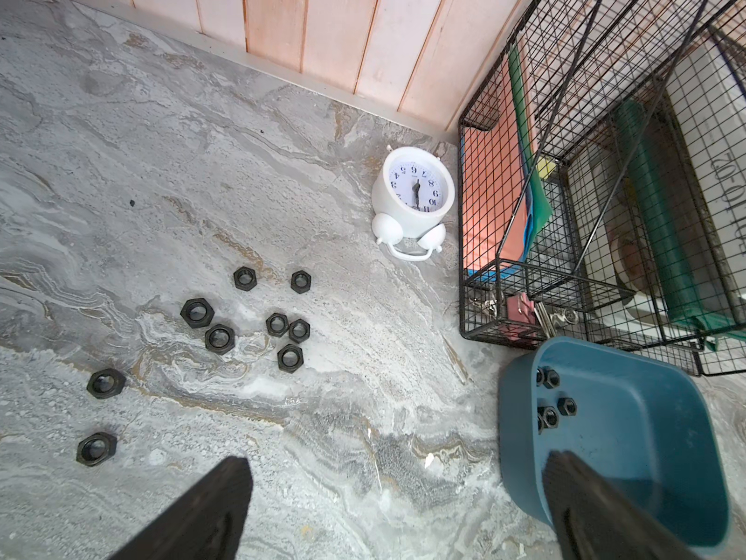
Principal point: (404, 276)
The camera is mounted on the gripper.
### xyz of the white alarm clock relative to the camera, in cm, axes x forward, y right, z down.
(34.6, 1.7, -9.8)

